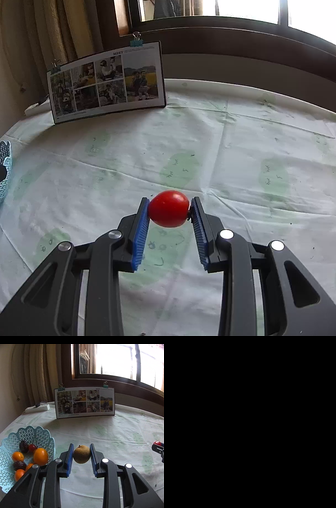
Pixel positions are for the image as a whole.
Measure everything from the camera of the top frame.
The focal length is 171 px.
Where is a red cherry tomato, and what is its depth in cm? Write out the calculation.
Position in the image: (169, 208)
Opposite edges: (149, 204), (188, 212)
Size in pixels = sqrt((188 - 149)**2 + (212 - 204)**2) = 40 px
Actual size ~ 2.7 cm
Depth = focal length * actual size / size in pixels = 171 * 2.7 / 40 = 11.5 cm
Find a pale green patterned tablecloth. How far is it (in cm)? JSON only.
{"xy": [227, 148], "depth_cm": 23.4}
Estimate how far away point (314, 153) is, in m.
0.207
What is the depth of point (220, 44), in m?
0.530
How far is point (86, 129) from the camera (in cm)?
31.8
